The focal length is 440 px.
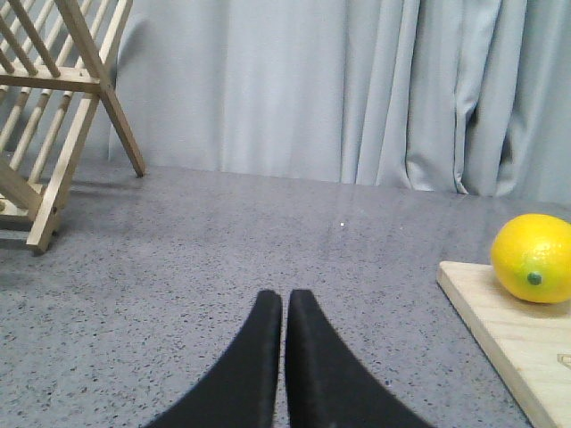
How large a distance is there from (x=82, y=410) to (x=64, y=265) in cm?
17.1

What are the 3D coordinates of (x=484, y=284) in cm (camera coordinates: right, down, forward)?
(16.1, 7.2, 36.0)

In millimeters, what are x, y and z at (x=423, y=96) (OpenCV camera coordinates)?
(211, -153, 679)

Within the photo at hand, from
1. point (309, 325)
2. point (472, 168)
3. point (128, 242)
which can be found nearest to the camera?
point (309, 325)

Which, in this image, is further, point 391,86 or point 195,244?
point 391,86

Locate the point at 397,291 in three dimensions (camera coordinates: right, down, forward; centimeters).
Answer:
(9.5, 8.1, 37.6)

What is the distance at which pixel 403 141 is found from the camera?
2.307ft

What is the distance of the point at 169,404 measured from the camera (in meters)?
0.233

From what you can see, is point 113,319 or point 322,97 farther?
point 322,97

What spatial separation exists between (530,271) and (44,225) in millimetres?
383

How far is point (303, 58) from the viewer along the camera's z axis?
2.172ft

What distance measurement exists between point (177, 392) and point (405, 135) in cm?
56.1

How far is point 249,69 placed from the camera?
674 millimetres

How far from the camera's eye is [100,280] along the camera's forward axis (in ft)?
1.143

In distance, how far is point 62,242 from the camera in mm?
409

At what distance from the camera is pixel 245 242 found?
0.449 m

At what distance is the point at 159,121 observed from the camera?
0.689m

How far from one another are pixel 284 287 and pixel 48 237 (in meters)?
0.211

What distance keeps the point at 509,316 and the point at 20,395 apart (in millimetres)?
310

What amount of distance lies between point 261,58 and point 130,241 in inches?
14.49

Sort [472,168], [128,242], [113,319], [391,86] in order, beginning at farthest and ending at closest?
[472,168], [391,86], [128,242], [113,319]

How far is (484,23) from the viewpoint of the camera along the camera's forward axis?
0.625 m

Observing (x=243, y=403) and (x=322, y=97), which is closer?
(x=243, y=403)
